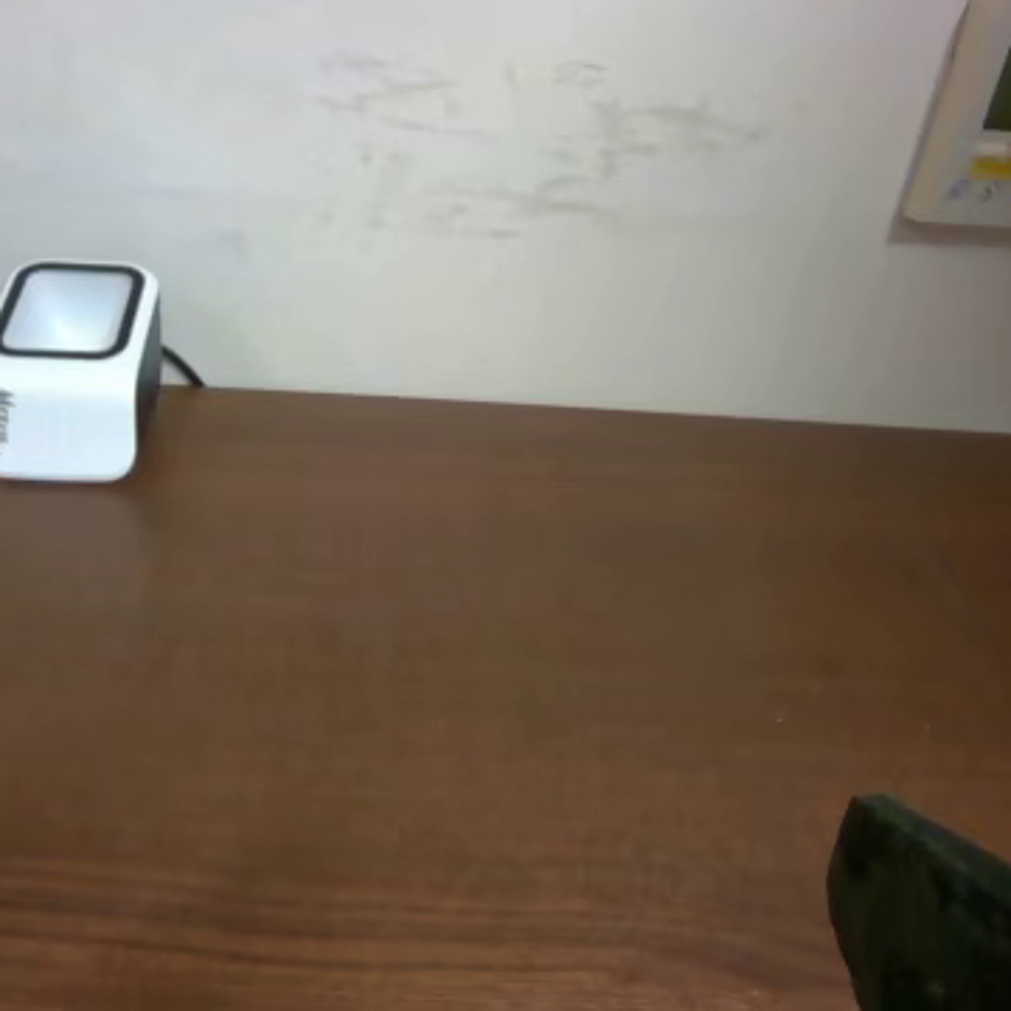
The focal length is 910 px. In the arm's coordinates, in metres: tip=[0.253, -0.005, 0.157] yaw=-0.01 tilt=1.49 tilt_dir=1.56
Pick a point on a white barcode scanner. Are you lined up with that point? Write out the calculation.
White barcode scanner: pixel (65, 369)
Going straight down, the gripper lands: below the picture
Gap right in the picture ≈ -0.170 m
Gap up in the picture ≈ 0.382 m
Picture right, in the arm's axes = (cos(yaw), sin(yaw)) = (cos(-0.01), sin(-0.01)) = (1.000, -0.010)
Picture up, in the arm's axes = (-sin(yaw), cos(yaw)) = (0.010, 1.000)
Move = gap right × picture right + gap up × picture up = -0.170 × (1.000, -0.010) + 0.382 × (0.010, 1.000) = (-0.166, 0.384) m
Goal = tip + move = (0.253, -0.005) + (-0.166, 0.384) = (0.087, 0.379) m
Length of the move = √((-0.166)² + 0.384²) = 0.418 m
Lined up (within 0.02 m)? 0.418 ≥ 0.02, so no
